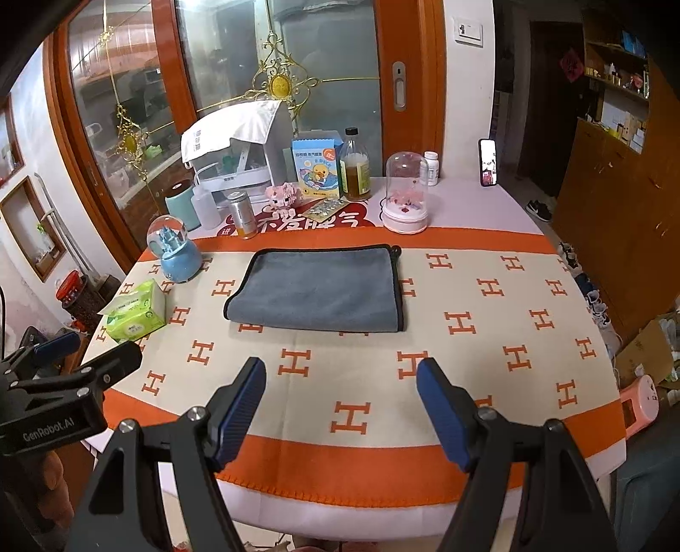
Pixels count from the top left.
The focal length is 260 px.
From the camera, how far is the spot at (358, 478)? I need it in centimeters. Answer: 25.6 centimeters
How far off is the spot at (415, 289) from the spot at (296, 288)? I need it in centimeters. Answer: 21.2 centimeters
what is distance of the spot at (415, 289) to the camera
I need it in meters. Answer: 0.449 meters
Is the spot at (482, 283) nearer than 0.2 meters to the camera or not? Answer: no
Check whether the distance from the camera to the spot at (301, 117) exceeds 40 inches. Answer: no
